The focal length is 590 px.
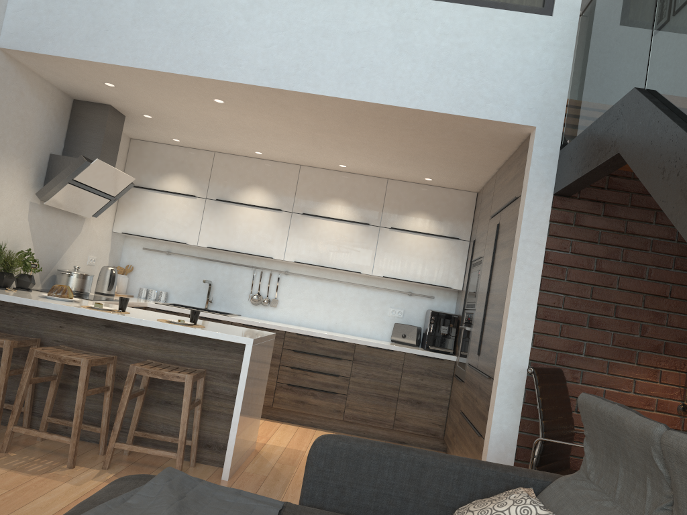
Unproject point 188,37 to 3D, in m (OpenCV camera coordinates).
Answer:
(-0.98, -1.39, 3.77)

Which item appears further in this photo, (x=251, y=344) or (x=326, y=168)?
(x=326, y=168)

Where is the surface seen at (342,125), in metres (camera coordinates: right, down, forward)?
(-0.01, -0.94, 4.26)

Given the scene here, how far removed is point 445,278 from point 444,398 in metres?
1.11

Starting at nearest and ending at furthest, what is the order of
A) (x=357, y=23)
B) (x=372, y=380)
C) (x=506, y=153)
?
(x=357, y=23), (x=506, y=153), (x=372, y=380)

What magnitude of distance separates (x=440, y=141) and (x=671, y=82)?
2034 millimetres

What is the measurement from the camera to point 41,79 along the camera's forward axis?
4.35 meters

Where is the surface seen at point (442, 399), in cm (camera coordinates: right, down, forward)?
(88, 126, 527)

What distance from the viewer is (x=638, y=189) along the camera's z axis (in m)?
3.54

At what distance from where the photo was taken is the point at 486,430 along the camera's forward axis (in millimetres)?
3578

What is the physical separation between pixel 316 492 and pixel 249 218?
152 inches

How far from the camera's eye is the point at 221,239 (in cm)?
577

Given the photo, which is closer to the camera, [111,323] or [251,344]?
[251,344]

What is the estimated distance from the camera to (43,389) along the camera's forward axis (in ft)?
12.7

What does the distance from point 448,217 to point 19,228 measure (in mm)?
3626

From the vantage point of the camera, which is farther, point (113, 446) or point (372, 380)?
point (372, 380)

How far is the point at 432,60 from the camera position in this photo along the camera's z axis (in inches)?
144

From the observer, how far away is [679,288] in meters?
3.48

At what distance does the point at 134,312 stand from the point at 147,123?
1.95 meters

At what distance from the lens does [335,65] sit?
3.70 meters

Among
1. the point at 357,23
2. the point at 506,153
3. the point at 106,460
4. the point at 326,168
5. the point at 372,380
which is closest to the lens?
the point at 106,460

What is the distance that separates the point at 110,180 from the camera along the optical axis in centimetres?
492

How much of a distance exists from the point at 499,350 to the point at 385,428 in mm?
2019
